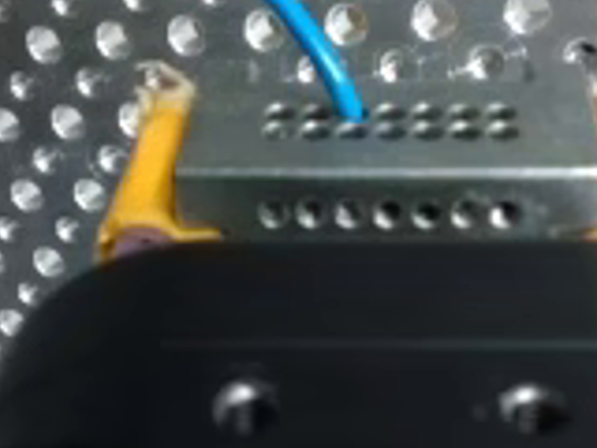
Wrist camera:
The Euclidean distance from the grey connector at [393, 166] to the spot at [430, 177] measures 0.4cm.
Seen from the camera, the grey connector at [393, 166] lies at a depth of 12.2cm.
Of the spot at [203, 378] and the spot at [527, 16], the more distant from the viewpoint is the spot at [527, 16].
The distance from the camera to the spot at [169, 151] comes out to 13.6cm.
